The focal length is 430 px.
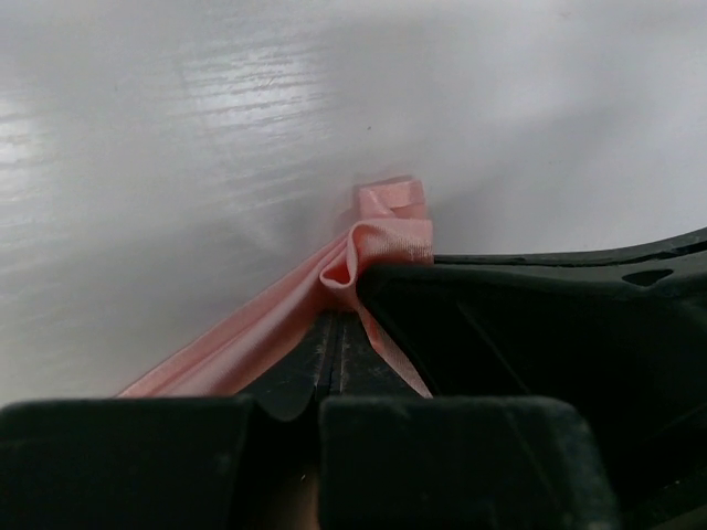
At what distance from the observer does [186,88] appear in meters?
0.108

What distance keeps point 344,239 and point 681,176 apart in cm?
21.3

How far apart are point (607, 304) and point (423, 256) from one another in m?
0.054

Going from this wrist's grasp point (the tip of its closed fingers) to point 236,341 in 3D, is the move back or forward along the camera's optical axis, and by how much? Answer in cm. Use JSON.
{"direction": "back", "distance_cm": 1.9}

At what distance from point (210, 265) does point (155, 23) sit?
61 mm

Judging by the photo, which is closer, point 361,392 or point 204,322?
point 361,392

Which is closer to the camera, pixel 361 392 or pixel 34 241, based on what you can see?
pixel 361 392

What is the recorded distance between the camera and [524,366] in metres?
0.107

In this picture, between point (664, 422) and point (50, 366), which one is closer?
point (664, 422)

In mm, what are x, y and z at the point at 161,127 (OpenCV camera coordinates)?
(-49, -36, 107)

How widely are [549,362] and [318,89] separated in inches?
3.77

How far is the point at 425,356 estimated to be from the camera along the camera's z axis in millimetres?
125

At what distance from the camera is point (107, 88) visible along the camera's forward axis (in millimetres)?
100

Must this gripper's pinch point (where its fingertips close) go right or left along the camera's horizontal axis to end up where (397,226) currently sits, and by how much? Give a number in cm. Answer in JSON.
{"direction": "right", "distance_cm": 1.9}

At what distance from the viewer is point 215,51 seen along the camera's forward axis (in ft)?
0.355

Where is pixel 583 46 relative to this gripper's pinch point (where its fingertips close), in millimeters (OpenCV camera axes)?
(97, -106, 22)

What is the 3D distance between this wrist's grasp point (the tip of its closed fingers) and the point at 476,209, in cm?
6.9

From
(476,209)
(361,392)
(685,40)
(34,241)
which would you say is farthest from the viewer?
(685,40)

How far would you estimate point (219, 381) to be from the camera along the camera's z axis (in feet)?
0.428

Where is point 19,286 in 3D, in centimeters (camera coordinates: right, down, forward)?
(-8.1, 0.4, 10.3)

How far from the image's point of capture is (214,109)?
0.368 ft

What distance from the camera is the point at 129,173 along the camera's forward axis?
10.7cm

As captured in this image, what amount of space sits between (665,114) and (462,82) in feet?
0.440

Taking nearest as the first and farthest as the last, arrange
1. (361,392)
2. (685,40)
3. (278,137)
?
(361,392), (278,137), (685,40)

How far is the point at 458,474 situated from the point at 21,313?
116mm

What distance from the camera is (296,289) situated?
13.6cm

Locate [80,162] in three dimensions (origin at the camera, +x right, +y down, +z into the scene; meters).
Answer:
(-0.065, -0.026, 0.101)
